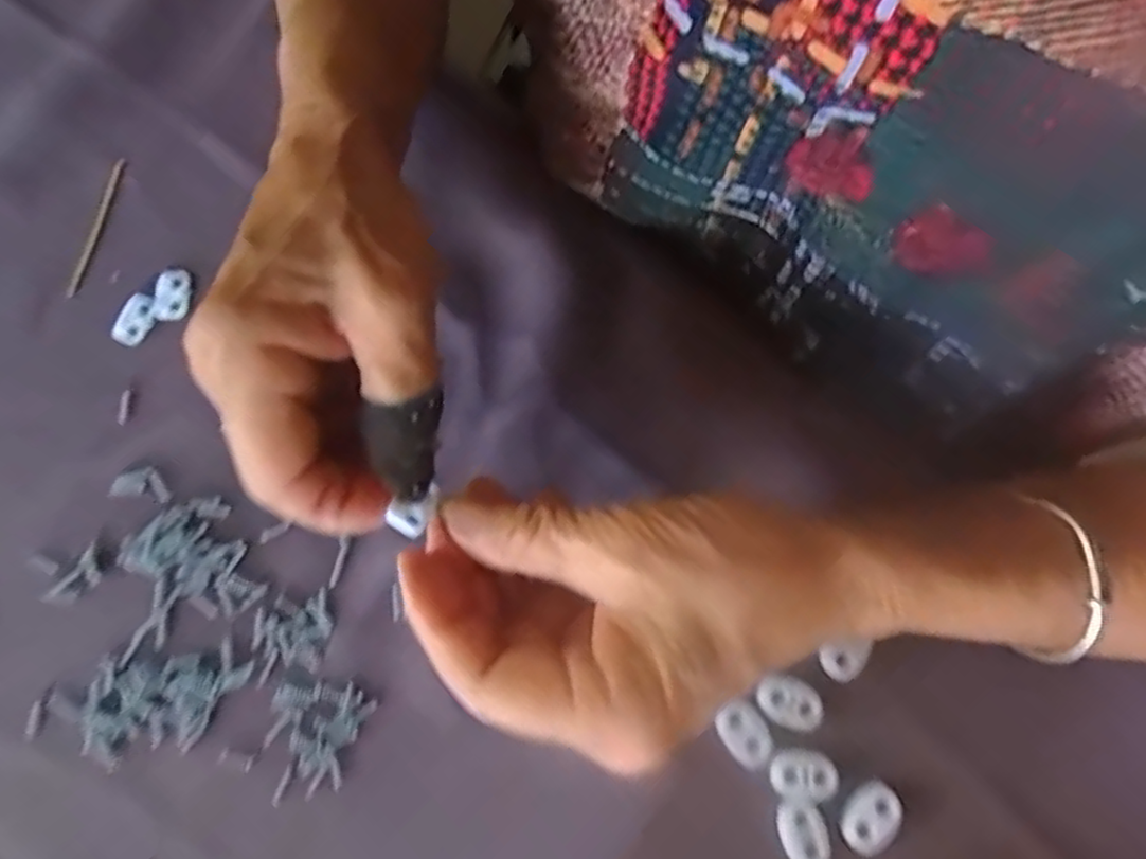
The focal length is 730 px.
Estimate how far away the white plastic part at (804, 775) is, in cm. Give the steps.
Edges: (768, 775), (838, 775)
Actual size ≈ 2.4 cm
Size in the image = 838 − 768 = 70 px
Distance = focal length × actual size / size in the image = 730 × 2.4 / 70 = 25.0 cm
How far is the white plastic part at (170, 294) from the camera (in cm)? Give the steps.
Edges: (172, 267), (172, 321)
Actual size ≈ 2.1 cm
Size in the image = 321 − 267 = 54 px
Distance = focal length × actual size / size in the image = 730 × 2.1 / 54 = 28.4 cm
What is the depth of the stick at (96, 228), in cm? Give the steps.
Edges: (123, 157), (70, 298)
Actual size ≈ 6.1 cm
Size in the image = √((123 − 70)² + (298 − 157)²) = 151 px
Distance = focal length × actual size / size in the image = 730 × 6.1 / 151 = 29.5 cm
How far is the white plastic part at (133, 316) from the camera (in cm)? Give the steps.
Edges: (151, 296), (122, 345)
Actual size ≈ 2.3 cm
Size in the image = √((151 − 122)² + (345 − 296)²) = 57 px
Distance = focal length × actual size / size in the image = 730 × 2.3 / 57 = 29.5 cm
